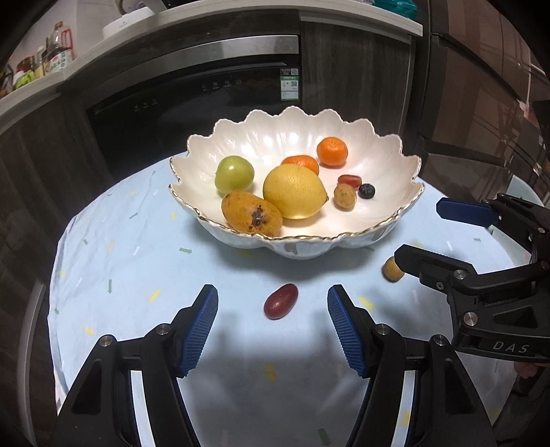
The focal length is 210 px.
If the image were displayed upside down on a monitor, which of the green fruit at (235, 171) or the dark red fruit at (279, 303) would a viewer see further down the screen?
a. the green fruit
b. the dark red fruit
a
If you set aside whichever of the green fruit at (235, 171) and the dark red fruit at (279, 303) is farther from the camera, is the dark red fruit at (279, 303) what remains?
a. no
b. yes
b
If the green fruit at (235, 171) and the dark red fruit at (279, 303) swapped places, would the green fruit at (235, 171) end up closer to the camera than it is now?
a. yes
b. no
a
